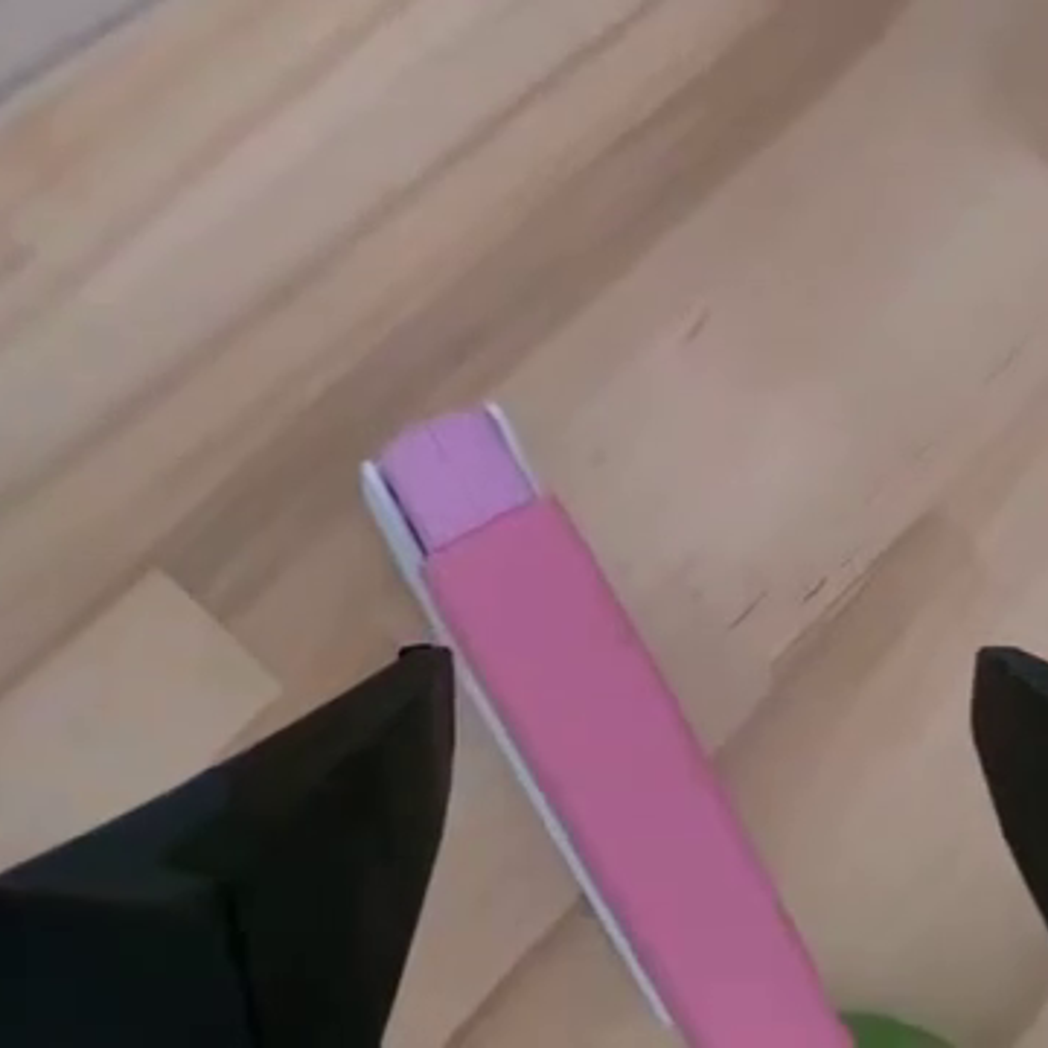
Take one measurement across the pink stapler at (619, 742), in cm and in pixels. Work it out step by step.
Actual span ≈ 3.5 cm
Edges: (530, 794), (679, 709)
Span in pixels = √((679 − 530)² + (794 − 709)²) = 172 px
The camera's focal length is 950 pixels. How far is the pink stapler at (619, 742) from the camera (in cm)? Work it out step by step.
Distance = focal length × actual span / span in pixels = 950 × 3.5 / 172 = 19.3 cm
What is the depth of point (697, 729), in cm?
26.2
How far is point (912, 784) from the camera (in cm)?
28.1
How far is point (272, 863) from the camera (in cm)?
6.3
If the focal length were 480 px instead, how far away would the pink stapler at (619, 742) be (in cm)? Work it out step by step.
Distance = focal length × actual span / span in pixels = 480 × 3.5 / 172 = 9.8 cm
